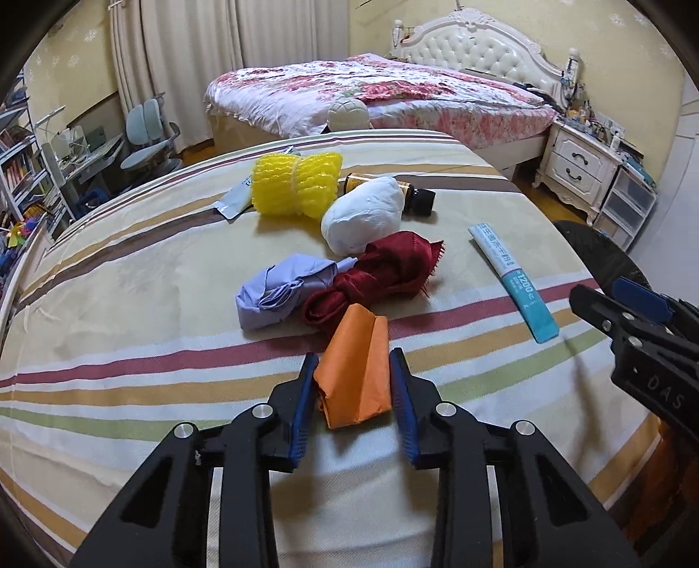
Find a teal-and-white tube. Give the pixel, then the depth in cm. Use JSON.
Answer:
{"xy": [513, 280], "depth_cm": 14.8}

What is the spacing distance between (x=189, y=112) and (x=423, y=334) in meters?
2.869

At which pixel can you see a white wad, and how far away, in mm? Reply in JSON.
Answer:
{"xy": [363, 216], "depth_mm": 150}

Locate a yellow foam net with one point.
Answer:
[297, 184]

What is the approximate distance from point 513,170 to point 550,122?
476mm

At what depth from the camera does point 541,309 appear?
0.448 ft

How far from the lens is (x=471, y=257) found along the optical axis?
6.67 inches

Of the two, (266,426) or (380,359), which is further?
(380,359)

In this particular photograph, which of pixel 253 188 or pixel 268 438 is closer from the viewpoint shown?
pixel 268 438

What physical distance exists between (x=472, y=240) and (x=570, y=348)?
10.4 cm

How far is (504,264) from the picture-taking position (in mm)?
154

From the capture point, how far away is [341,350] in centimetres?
10.6

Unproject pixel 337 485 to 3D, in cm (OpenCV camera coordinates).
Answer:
(-0.6, 7.9, 9.0)

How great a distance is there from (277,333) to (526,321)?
5.68 inches

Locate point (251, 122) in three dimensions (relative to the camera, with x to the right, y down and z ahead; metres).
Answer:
(-0.336, -0.569, 0.711)

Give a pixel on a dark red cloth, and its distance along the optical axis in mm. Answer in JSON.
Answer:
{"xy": [376, 280], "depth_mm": 129}

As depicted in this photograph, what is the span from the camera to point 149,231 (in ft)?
0.685

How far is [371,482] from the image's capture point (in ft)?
0.296

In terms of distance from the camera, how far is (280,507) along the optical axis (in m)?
0.082

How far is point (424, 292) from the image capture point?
0.151 m

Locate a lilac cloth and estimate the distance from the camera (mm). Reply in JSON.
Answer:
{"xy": [280, 291], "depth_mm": 131}

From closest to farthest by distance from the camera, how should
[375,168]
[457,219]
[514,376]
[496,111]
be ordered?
[514,376], [457,219], [375,168], [496,111]

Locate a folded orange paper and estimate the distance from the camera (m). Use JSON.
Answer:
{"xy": [356, 376], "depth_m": 0.104}
